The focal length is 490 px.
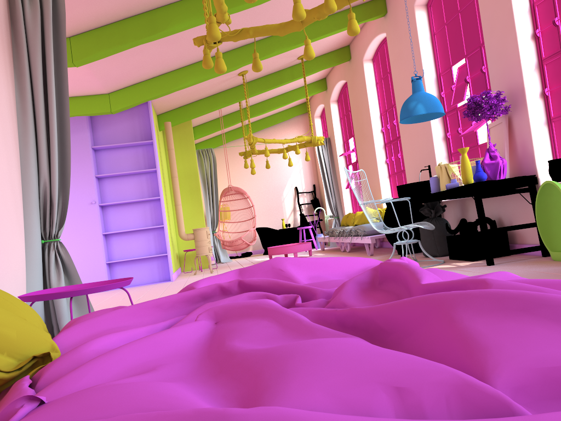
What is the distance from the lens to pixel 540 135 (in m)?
4.87

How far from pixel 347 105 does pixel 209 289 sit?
397 inches

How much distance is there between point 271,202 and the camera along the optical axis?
1375 centimetres

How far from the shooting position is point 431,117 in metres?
5.96

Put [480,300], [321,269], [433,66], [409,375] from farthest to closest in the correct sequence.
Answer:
[433,66], [321,269], [480,300], [409,375]

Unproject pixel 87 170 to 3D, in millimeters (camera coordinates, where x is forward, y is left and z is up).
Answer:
(7811, 3105, 738)

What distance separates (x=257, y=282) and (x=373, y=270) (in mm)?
407

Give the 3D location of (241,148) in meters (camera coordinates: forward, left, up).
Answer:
(13.70, 1.09, 1.91)

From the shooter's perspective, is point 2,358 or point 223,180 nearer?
point 2,358

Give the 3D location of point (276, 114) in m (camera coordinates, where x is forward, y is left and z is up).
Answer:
(13.70, 0.12, 2.85)

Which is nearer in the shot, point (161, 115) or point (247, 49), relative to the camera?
point (247, 49)

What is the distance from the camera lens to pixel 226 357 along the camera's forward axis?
989mm

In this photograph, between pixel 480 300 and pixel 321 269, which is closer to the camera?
pixel 480 300

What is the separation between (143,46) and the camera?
6.11m

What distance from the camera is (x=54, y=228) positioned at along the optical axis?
3.38 metres

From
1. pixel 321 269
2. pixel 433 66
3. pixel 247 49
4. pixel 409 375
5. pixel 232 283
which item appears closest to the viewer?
pixel 409 375

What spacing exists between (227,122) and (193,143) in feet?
4.87

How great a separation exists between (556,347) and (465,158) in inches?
179

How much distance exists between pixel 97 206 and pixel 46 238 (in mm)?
4580

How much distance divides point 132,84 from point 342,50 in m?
4.56

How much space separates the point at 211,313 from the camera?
130cm

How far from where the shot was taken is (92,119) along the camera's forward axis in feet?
26.6

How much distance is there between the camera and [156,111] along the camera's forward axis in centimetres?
898
